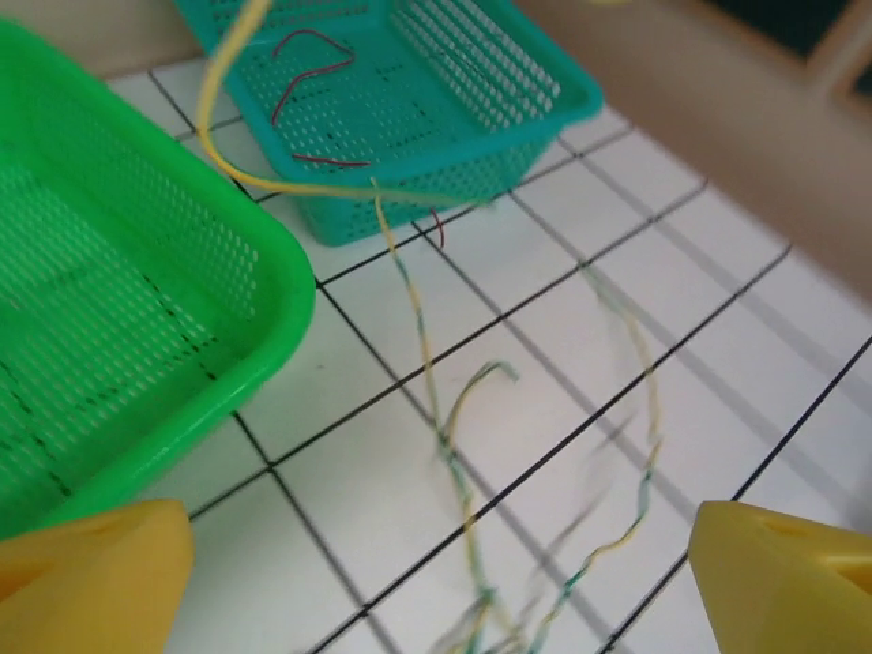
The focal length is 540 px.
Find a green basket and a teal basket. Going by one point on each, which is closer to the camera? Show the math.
Green basket: at (156, 296), depth ≈ 37.7 cm
Teal basket: at (455, 94), depth ≈ 54.0 cm
Depths: 37.7 < 54.0
Answer: green basket
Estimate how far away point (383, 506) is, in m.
0.327
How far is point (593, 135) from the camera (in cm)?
56.0
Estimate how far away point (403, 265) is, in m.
0.430
